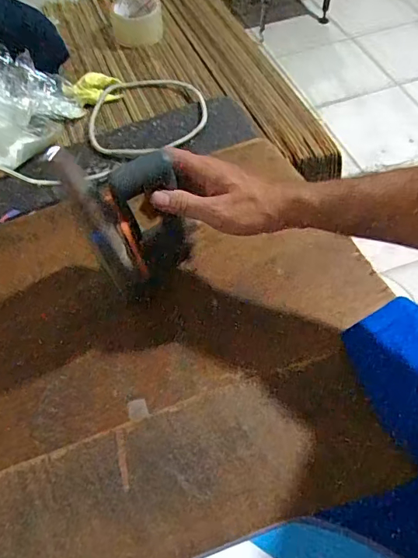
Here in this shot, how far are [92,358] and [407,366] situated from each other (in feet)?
1.093

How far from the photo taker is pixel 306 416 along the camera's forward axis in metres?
0.463

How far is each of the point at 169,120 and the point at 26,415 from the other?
44.8 cm

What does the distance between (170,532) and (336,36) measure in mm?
2442

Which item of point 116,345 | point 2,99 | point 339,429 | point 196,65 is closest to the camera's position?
point 339,429

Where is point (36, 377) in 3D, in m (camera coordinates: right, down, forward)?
(-0.187, 0.106, 0.491)

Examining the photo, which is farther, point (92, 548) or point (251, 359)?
point (251, 359)

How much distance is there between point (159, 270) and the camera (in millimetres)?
530

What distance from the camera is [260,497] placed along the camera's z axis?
42.2 cm

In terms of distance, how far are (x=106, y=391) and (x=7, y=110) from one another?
15.77 inches

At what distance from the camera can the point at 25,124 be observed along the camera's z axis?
62.0 centimetres

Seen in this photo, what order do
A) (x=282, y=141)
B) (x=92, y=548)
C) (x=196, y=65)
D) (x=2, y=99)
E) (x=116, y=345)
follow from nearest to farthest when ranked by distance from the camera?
(x=92, y=548) → (x=116, y=345) → (x=2, y=99) → (x=282, y=141) → (x=196, y=65)

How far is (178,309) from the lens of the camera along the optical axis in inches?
20.51

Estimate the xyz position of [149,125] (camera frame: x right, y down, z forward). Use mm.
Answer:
(-88, -227, 667)

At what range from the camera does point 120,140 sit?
0.656 metres

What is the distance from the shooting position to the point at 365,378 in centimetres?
47.9

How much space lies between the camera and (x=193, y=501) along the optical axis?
42.0 centimetres

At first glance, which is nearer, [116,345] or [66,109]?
[116,345]

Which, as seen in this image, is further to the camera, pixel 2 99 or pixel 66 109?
pixel 66 109

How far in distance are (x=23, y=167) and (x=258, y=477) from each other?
1.658 ft

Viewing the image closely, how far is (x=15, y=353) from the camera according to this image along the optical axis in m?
0.505

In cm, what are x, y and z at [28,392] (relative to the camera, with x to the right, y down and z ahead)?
(-19.1, 12.0, 47.9)

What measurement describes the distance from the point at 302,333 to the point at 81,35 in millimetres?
696
